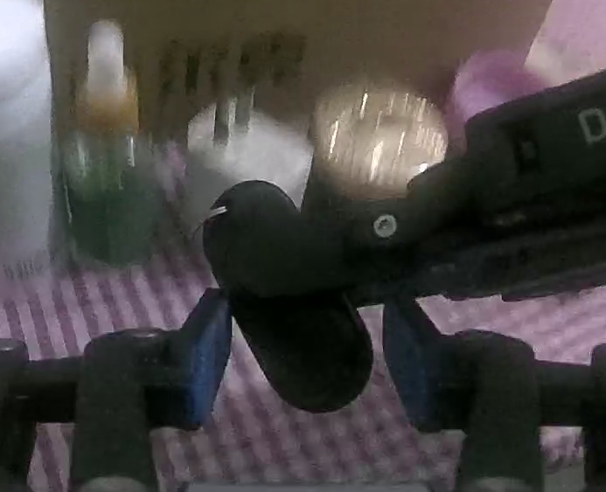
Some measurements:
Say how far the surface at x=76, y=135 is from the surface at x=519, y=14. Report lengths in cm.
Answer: around 25.3 centimetres
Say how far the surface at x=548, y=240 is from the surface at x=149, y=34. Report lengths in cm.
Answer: around 19.3 centimetres
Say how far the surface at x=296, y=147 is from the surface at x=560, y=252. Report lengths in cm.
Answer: around 15.5 centimetres
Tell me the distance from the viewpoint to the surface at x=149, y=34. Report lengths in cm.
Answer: around 24.5 centimetres
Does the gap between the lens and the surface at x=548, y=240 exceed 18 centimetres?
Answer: no
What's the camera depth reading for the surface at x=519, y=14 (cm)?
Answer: around 33.6 centimetres
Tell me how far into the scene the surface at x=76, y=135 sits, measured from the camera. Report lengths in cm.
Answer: around 20.6 centimetres
